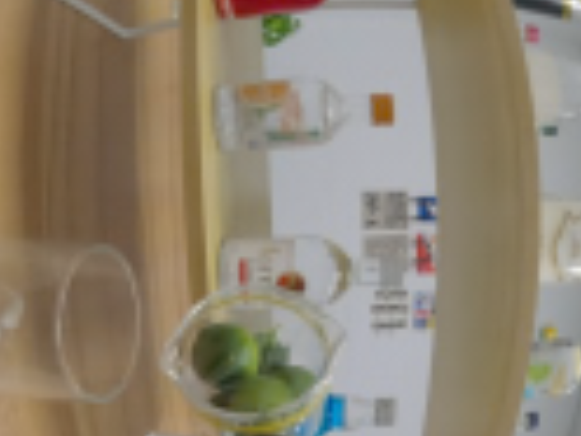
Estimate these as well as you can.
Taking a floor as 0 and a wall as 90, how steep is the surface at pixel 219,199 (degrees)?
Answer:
1°
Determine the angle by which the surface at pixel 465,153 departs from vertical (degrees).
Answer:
90°
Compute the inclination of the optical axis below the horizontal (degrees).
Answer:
7°
